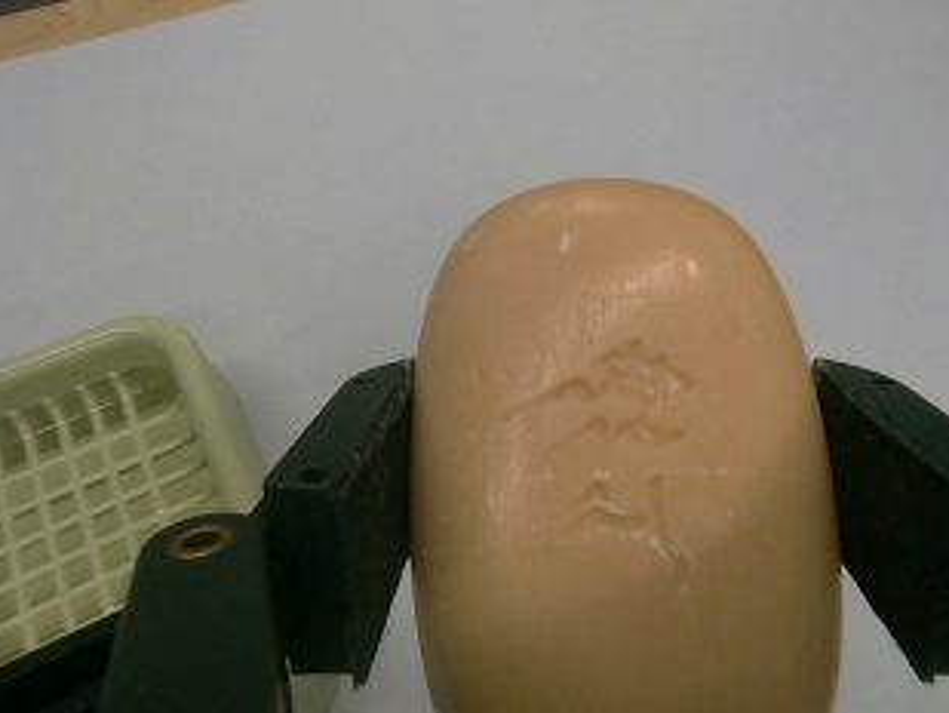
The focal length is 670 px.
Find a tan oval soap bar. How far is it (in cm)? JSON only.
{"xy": [628, 536], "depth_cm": 7.5}
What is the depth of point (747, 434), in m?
0.080
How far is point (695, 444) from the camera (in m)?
0.079
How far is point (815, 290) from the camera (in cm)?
25.2
